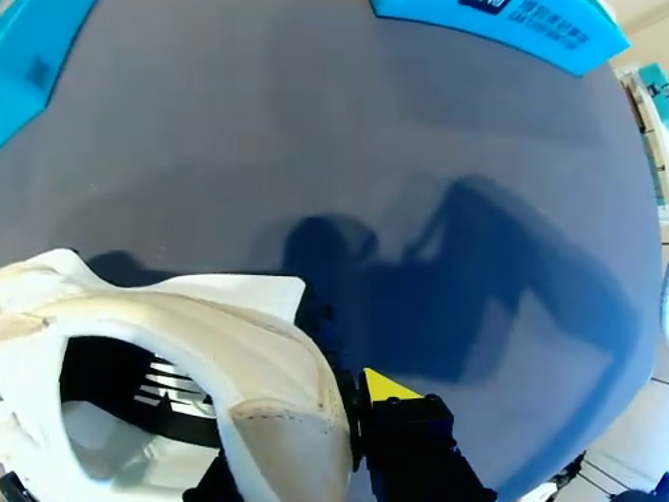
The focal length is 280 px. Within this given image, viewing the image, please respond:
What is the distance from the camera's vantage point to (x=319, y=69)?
0.204 metres

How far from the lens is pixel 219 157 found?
192 mm

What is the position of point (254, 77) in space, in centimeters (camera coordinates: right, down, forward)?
(-6.8, -14.7, 19.7)

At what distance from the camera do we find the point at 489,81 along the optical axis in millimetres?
227

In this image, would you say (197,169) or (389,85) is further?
(389,85)

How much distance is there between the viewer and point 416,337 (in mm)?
206

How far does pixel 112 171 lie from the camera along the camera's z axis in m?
0.179

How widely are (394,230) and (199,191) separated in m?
0.150

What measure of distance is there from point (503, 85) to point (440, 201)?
0.180 metres

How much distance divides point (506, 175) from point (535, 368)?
0.666 feet

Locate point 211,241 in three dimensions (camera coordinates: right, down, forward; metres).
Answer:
(-0.089, -0.008, 0.189)

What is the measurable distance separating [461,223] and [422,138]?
7.8 centimetres

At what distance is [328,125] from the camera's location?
203mm

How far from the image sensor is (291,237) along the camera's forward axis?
19.7cm

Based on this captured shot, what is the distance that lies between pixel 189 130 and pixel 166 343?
0.186m

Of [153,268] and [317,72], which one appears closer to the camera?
[153,268]

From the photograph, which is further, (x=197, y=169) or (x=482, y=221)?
(x=482, y=221)

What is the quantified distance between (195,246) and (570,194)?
0.385 meters

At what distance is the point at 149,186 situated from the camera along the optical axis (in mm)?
184

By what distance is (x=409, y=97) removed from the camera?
213mm

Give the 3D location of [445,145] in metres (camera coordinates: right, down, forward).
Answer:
(0.094, -0.092, 0.215)
